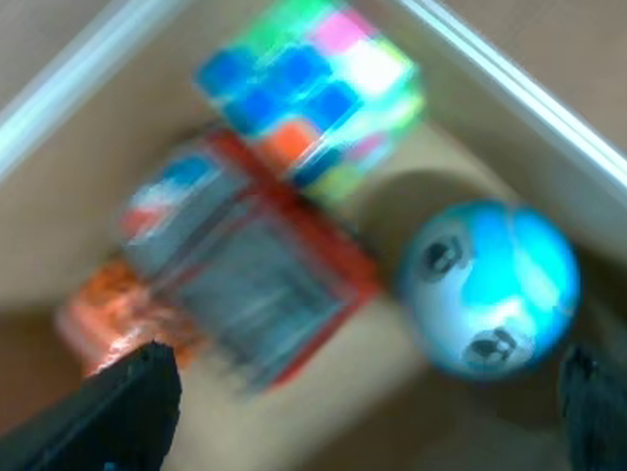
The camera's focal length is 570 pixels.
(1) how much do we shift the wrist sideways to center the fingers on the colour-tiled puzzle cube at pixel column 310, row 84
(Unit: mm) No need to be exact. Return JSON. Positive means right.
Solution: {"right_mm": -16}
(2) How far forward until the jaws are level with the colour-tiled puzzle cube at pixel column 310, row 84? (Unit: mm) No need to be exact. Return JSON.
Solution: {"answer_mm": 104}
